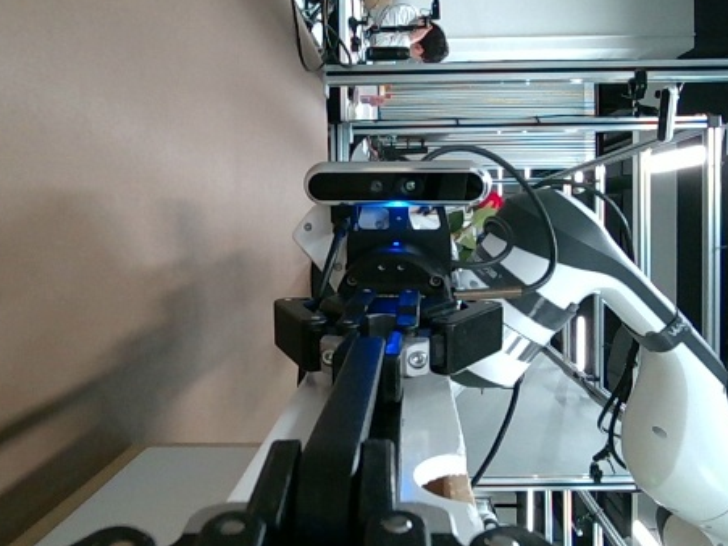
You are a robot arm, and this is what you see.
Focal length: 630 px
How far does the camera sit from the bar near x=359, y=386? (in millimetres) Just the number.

179

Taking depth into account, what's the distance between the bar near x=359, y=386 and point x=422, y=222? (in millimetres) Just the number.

203

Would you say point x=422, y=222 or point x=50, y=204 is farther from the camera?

point x=422, y=222

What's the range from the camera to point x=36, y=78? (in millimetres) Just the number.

295

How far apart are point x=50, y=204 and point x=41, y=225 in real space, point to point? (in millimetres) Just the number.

13

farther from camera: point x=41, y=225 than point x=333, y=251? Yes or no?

no

